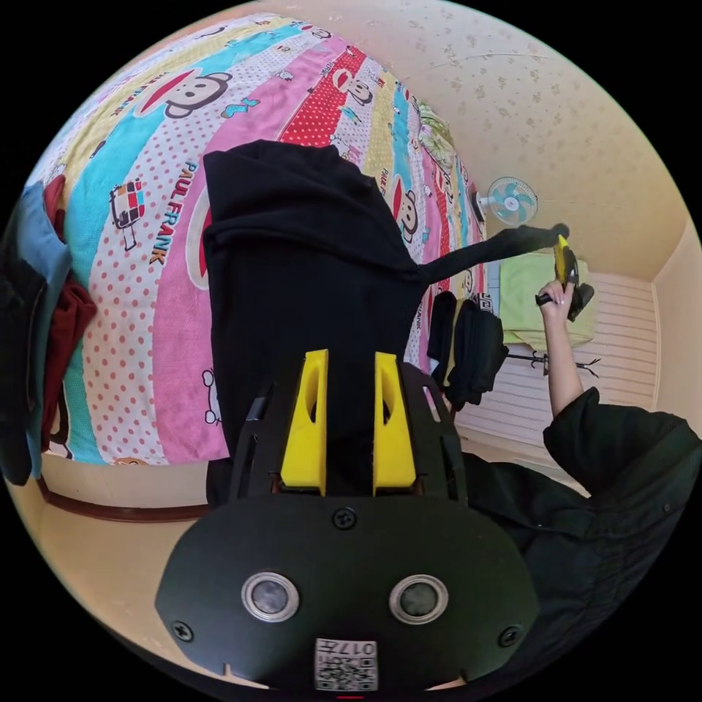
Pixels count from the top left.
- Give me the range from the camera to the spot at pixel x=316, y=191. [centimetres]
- Its depth is about 26.2 centimetres.
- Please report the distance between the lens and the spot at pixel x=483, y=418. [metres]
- That's 2.286 metres.
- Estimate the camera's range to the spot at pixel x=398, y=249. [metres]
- Close to 0.428 metres.
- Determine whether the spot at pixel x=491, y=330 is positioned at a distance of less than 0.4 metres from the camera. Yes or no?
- no
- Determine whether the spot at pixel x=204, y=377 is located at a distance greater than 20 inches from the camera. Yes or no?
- no
